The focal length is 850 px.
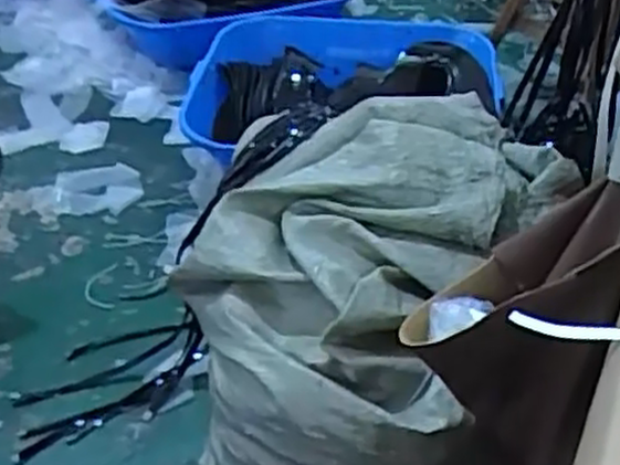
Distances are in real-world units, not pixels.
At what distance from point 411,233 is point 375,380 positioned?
6.67 inches

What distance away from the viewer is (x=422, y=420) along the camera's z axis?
0.764 meters

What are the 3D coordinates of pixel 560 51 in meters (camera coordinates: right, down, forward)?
(0.358, -0.259, 1.167)

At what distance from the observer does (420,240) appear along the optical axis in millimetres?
879

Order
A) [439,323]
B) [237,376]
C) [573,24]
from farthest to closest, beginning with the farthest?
[573,24] > [237,376] > [439,323]

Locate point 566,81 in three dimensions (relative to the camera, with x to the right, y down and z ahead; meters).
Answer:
(0.383, -0.226, 1.221)

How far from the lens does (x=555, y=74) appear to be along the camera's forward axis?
3.952 ft

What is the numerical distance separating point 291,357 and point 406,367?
0.351 feet

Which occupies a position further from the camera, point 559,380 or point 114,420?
point 114,420

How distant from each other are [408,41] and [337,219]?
2.773 ft

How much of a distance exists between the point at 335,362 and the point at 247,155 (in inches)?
16.31

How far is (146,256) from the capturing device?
56.78 inches

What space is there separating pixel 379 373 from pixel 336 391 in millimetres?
43

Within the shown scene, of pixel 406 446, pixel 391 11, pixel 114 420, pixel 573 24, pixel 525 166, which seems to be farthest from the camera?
pixel 391 11

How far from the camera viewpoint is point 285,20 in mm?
1586

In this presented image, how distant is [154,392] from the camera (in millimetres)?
1275

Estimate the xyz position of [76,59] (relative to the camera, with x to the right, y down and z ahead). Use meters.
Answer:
(-0.425, -0.327, 1.678)

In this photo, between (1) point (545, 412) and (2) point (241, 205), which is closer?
(1) point (545, 412)

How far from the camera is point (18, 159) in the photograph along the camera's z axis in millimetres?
1572

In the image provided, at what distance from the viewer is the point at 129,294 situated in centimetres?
138.8

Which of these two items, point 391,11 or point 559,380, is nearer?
point 559,380

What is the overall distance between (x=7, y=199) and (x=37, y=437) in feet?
1.435

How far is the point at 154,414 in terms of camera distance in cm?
123.9
